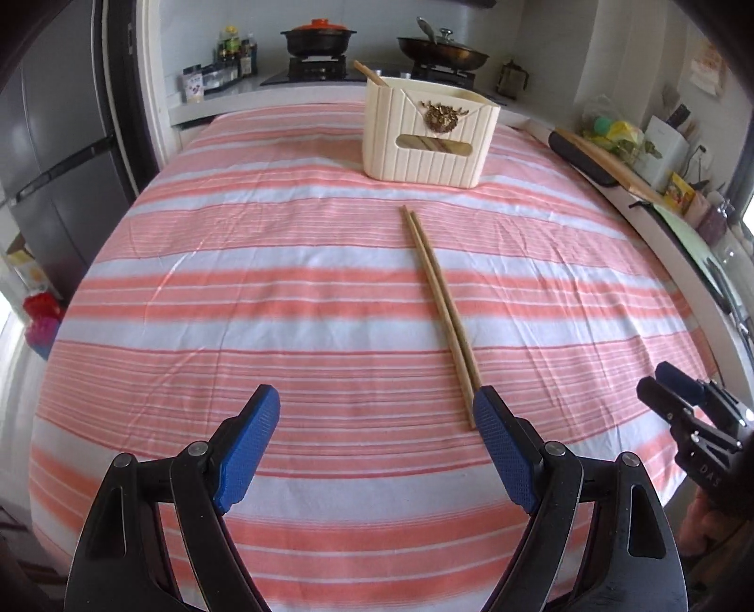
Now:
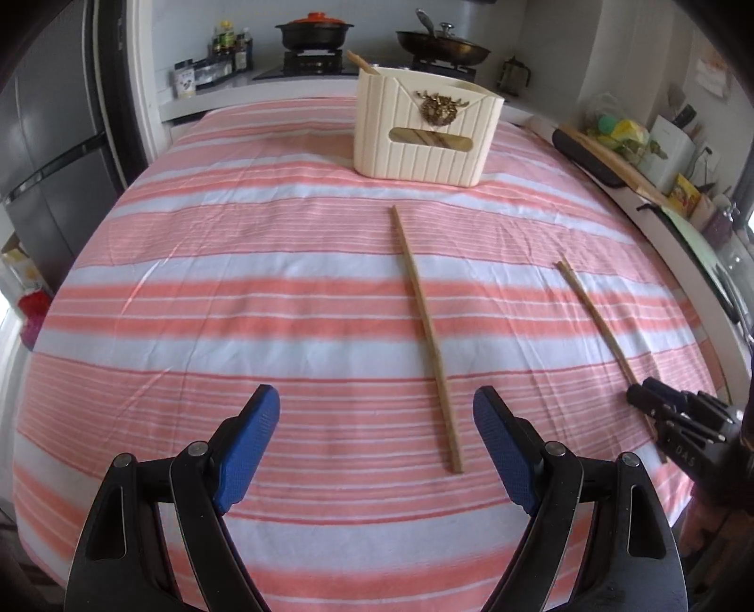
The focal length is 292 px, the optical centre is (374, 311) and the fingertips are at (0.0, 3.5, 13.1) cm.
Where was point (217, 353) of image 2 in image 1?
[249, 332]
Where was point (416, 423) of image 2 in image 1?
[430, 388]
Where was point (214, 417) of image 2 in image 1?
[249, 387]
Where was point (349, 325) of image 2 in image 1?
[367, 307]
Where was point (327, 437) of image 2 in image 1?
[351, 400]
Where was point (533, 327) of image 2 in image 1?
[528, 310]
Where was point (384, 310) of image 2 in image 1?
[397, 294]
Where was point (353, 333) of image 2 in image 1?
[371, 314]
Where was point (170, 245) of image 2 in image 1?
[196, 240]
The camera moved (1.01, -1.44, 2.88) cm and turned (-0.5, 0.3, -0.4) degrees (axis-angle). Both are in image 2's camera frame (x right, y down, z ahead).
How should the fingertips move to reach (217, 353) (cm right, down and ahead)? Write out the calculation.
Same point in image 1: (249, 332)
Lens distortion: too large to triangulate
Depth by eye ~ 16.6 cm
Right of the camera ~ -10.0 cm
Down from the camera ~ 2.7 cm
Offset = (right, down, depth) - fingertips = (-10.0, 2.7, 16.6) - (0.0, 3.5, 13.1) = (-10.0, -0.8, 3.5) cm
Between the fingers? no
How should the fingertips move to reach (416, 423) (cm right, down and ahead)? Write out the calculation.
Same point in image 1: (430, 388)
Lens distortion: too large to triangulate
Depth by eye ~ 15.5 cm
Right of the camera ~ 2.4 cm
Down from the camera ~ 6.3 cm
Offset = (right, down, depth) - fingertips = (2.4, 6.3, 15.5) - (0.0, 3.5, 13.1) = (2.4, 2.8, 2.4) cm
Between the fingers? no
